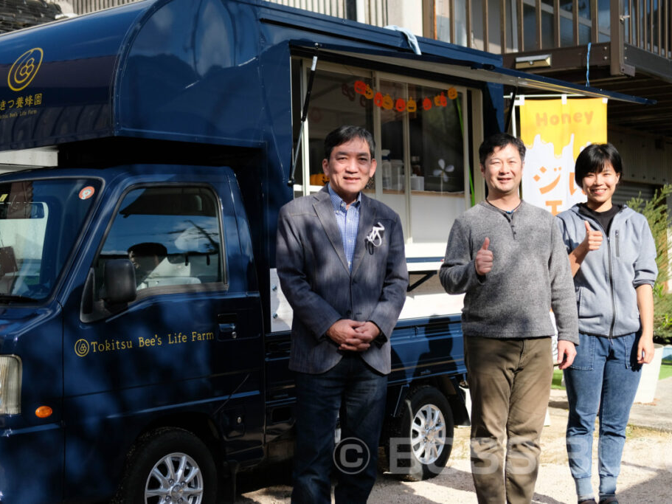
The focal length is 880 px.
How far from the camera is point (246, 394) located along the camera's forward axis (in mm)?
4815

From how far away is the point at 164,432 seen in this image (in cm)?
444

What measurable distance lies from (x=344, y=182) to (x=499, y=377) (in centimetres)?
123

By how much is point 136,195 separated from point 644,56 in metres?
8.82

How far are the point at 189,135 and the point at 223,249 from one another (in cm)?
64

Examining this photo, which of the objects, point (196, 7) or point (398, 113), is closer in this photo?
point (196, 7)

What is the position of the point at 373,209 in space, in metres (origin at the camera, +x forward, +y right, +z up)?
(4.28, 0.18, 0.21)

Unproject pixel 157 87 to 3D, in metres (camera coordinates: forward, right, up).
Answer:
(4.55, -0.93, 0.85)

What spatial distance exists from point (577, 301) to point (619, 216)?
54cm

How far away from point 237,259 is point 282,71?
118cm

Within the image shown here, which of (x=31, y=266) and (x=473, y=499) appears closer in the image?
(x=31, y=266)

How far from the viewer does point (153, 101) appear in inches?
178

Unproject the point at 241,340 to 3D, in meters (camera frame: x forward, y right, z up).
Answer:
(4.79, -0.52, -0.48)

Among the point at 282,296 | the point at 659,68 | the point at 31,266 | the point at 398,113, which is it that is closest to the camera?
the point at 31,266

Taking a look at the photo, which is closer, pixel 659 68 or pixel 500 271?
pixel 500 271

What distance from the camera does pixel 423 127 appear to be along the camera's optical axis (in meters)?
7.23

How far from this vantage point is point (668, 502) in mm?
5353

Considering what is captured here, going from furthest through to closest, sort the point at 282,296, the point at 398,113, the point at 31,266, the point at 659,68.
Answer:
1. the point at 659,68
2. the point at 398,113
3. the point at 282,296
4. the point at 31,266

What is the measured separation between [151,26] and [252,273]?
4.67ft

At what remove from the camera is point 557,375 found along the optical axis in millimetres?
10669

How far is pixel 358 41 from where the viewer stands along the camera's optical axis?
19.0ft

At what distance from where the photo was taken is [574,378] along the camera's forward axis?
187 inches

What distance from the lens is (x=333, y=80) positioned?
21.3 ft
